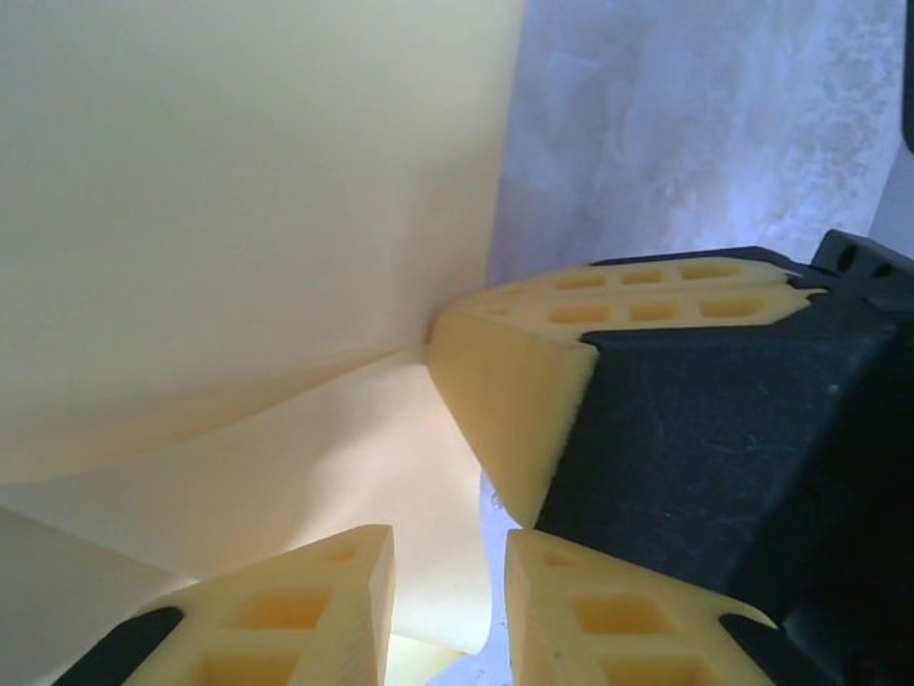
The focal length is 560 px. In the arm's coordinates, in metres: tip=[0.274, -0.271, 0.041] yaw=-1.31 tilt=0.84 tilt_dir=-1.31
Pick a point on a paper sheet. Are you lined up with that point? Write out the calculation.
Paper sheet: at (369, 449)
Spot straight below the gripper: (347, 480)
Gap right in the picture ~ 0.005 m
Gap up in the picture ~ 0.005 m
Picture right, in the arm's axes = (cos(yaw), sin(yaw)) = (cos(-1.31), sin(-1.31)) = (0.258, -0.966)
Picture up, in the arm's axes = (-sin(yaw), cos(yaw)) = (0.966, 0.258)
Move = gap right * picture right + gap up * picture up = 0.005 * (0.258, -0.966) + 0.005 * (0.966, 0.258) = (0.006, -0.004) m
New position = tip + move = (0.274, -0.271) + (0.006, -0.004) = (0.280, -0.275) m
Length of the move = sqrt(0.006**2 + (-0.004)**2) = 0.007 m
Lined up (within 0.02 m)? 0.007 < 0.02, so yes
